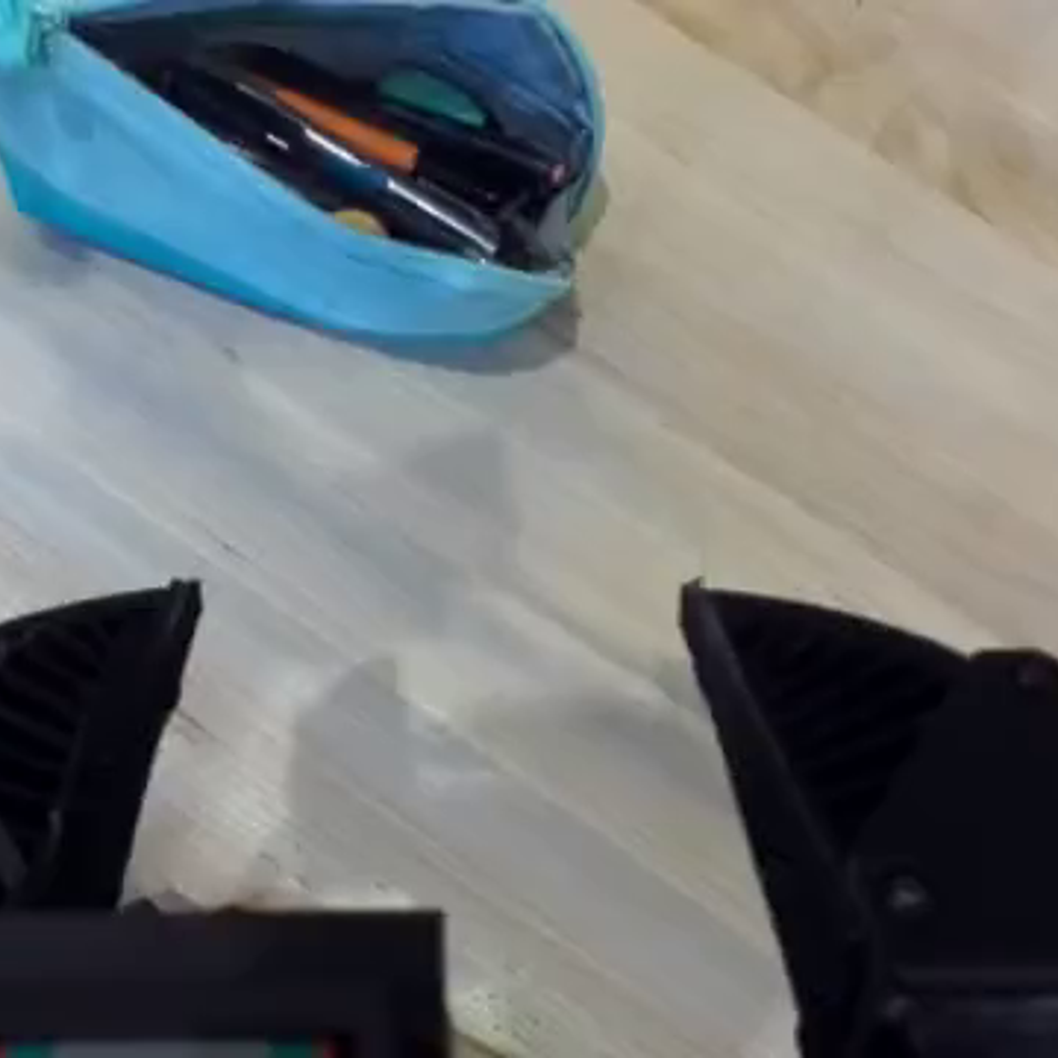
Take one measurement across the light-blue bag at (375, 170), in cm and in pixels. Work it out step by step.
True span ≈ 22.1 cm
Edges: (4, 170), (595, 170)
Span in pixels = 595 - 4 = 591 px
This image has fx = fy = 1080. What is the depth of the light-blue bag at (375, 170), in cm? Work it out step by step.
Distance from the camera = focal length × true span / span in pixels = 1080 × 22.1 / 591 = 40.4 cm
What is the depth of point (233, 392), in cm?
42.5
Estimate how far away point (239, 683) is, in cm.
41.3
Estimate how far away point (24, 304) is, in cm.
43.0
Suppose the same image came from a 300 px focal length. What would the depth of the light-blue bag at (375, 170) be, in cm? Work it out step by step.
Distance from the camera = focal length × true span / span in pixels = 300 × 22.1 / 591 = 11.2 cm
